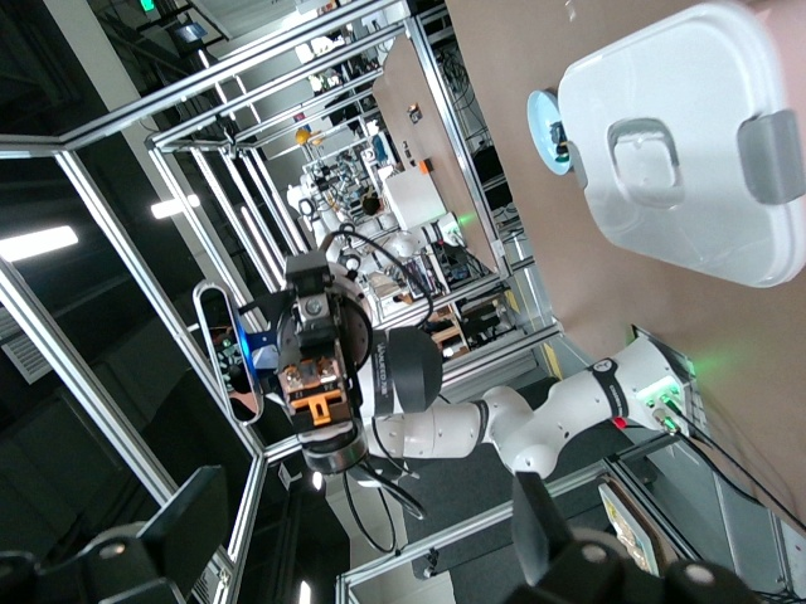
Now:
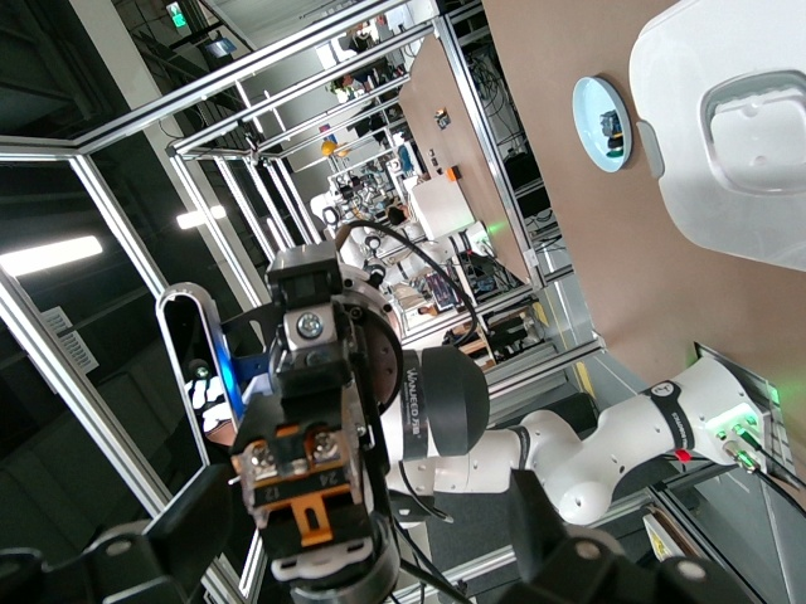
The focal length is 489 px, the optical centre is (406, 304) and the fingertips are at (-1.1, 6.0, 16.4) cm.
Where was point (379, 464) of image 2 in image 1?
[356, 399]
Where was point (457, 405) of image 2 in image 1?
[416, 372]
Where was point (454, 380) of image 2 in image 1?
[413, 352]
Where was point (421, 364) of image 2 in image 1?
[388, 340]
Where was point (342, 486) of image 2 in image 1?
[336, 391]
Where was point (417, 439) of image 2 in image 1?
[385, 399]
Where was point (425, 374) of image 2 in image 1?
[391, 347]
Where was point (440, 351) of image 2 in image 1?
[404, 330]
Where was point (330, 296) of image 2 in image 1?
[324, 288]
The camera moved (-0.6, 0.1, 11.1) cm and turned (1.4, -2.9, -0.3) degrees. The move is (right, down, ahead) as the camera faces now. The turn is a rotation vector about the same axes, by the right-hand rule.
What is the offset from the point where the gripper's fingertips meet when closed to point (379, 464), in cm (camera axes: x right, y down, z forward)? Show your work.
In image 1: (356, 399)
Lens distortion: small
Corrected for the turn = (356, 399) rotated by (-1.4, 2.9, 0.3) degrees = (380, 411)
Parallax in y = 411 - 464 = -53 px
Pixels from centre = 411 - 304 = 107 px
Depth = (focal length * move down - pixels from centre * move ahead) / parallax = (489 * 0.1 - 107 * 11.1) / (-53) = (48.9 - 1187.7) / (-53) = -1138.8 / (-53) = 21.5 cm
Right of the camera = (x - centre x) * depth / focal length = (379 - 406) * 21.5 / 489 = -1.2 cm
Down from the camera = (y - centre y) * depth / focal length = (464 - 304) * 21.5 / 489 = 7.0 cm
Offset = (right, down, depth) - fingertips = (-1.2, 7.0, 21.5) - (-1.1, 6.0, 16.4) = (-0.1, 1.0, 5.1) cm
Would closing now pinch that exact spot? no
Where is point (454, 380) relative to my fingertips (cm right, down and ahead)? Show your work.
In image 1: (413, 352)
Lens distortion: small
Corrected for the turn = (413, 352) rotated by (-1.4, 2.9, 0.3) degrees = (438, 364)
Parallax in x = 438 - 454 = -16 px
Pixels from centre = 438 - 406 = 32 px
Depth = (focal length * move right - pixels from centre * move ahead) / parallax = (489 * (-0.6) - 32 * 11.1) / (-16) = (-293.4 - 355.2) / (-16) = -648.6 / (-16) = 40.5 cm
Right of the camera = (x - centre x) * depth / focal length = (454 - 406) * 40.5 / 489 = 4.0 cm
Down from the camera = (y - centre y) * depth / focal length = (380 - 304) * 40.5 / 489 = 6.3 cm
Offset = (right, down, depth) - fingertips = (4.0, 6.3, 40.5) - (-1.1, 6.0, 16.4) = (5.1, 0.3, 24.1) cm
Would closing now pinch that exact spot? no
